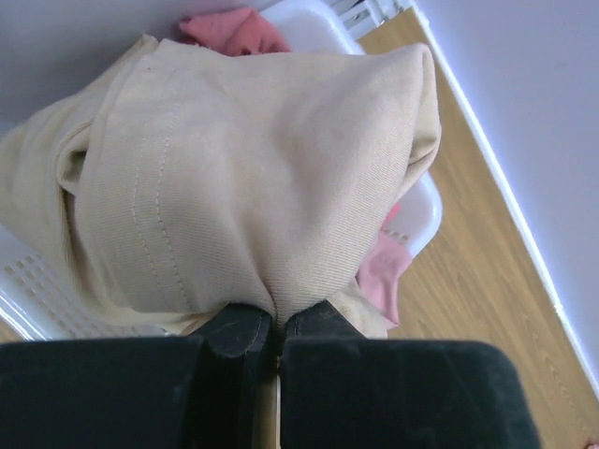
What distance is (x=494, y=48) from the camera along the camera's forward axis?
18.00 inches

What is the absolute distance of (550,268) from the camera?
0.613m

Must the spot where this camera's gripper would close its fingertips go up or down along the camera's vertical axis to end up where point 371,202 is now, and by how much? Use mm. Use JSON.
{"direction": "up", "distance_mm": 24}

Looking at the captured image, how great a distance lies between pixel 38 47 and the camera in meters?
0.193

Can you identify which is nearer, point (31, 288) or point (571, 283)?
point (31, 288)

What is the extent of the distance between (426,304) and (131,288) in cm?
47.8

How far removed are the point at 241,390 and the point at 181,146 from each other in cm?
7.6

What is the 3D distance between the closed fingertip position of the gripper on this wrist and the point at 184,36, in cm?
20.8

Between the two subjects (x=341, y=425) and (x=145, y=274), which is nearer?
(x=341, y=425)

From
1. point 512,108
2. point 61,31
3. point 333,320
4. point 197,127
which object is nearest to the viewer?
point 333,320

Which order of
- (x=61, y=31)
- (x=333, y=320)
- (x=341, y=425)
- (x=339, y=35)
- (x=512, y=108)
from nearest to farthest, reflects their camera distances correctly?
(x=341, y=425) < (x=333, y=320) < (x=61, y=31) < (x=339, y=35) < (x=512, y=108)

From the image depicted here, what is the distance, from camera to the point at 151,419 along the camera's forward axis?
0.030 m

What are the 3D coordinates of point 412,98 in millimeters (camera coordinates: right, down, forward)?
(35, -41, 115)

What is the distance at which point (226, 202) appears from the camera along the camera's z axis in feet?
0.332

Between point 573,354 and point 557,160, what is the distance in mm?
391

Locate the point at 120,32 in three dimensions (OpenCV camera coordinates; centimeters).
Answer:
(-11.2, -12.2, 22.3)

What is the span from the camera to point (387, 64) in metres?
0.120

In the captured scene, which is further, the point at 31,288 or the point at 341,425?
the point at 31,288

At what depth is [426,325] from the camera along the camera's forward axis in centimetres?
51.8

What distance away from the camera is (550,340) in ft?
2.060

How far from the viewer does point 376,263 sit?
0.357 m

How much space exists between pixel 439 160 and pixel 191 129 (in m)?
0.473

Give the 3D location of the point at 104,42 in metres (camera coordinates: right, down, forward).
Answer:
(-0.122, -0.115, 0.223)

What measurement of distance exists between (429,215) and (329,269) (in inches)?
12.16

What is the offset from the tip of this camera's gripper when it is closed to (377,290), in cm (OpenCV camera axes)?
(7.8, 4.1, 19.8)

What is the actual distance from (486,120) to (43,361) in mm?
604

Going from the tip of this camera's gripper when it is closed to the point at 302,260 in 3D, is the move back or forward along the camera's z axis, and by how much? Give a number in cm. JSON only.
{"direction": "back", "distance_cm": 5.5}
